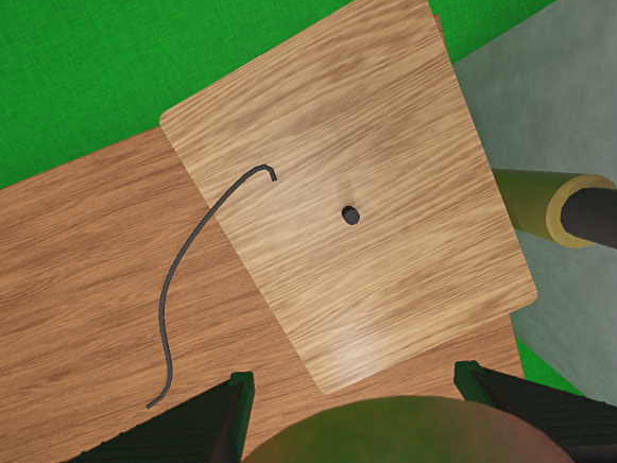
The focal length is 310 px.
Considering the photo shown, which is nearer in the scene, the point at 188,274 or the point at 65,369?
the point at 188,274

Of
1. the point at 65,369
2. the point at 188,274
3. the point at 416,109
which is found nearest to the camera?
the point at 416,109

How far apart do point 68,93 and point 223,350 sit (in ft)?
4.152

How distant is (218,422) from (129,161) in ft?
1.228

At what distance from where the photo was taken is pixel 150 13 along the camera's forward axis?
1.111 m

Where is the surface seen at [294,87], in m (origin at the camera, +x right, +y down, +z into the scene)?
(-0.015, -0.164, 0.358)

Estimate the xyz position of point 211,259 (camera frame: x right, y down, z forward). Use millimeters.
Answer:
(-124, 36, 404)

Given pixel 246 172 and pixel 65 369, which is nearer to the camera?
pixel 246 172

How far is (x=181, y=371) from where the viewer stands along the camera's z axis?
1.448 ft

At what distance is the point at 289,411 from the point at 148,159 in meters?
0.395

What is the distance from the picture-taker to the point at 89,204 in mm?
385

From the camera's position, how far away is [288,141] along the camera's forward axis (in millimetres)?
372

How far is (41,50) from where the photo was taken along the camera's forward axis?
44.60 inches

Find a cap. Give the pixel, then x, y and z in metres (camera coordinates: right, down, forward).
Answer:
(350, 215), at (0.049, -0.019, 0.362)

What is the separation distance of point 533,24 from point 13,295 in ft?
3.368

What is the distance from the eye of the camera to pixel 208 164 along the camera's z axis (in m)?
0.376

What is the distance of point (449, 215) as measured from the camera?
39.5cm

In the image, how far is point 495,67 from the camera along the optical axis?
2.658ft
